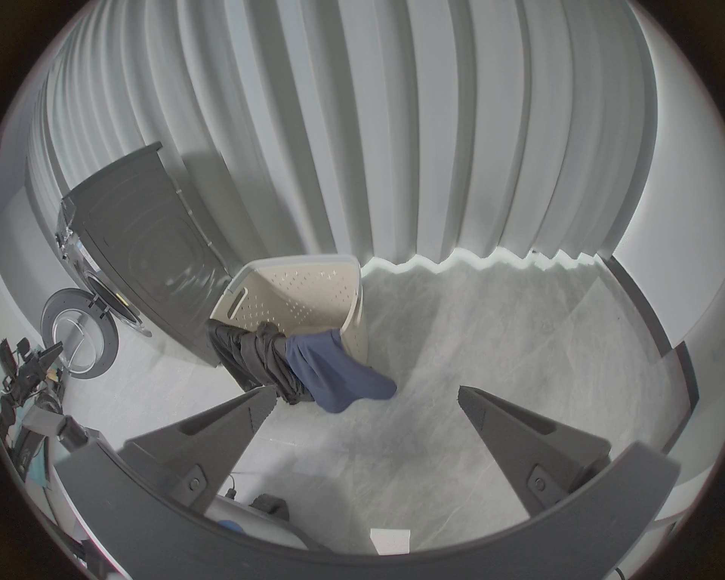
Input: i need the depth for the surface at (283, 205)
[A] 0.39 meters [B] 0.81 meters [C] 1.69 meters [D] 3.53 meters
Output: [B] 0.81 meters
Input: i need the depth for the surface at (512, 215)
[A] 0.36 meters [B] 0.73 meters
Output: [B] 0.73 meters
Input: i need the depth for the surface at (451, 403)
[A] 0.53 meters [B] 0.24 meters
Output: [A] 0.53 meters
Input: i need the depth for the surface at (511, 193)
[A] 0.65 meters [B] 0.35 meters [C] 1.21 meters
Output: [A] 0.65 meters
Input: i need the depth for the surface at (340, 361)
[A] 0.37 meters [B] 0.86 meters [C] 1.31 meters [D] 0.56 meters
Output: [A] 0.37 meters
